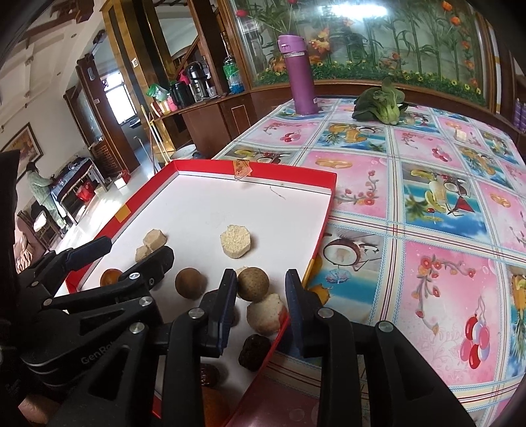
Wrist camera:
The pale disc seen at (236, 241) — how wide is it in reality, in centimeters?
I'd say 3 cm.

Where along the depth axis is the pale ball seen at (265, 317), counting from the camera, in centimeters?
It's about 12 cm away.

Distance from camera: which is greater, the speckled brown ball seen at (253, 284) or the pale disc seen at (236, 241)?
The more distant is the pale disc.

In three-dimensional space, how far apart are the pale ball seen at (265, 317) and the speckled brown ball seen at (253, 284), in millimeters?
About 24 mm.

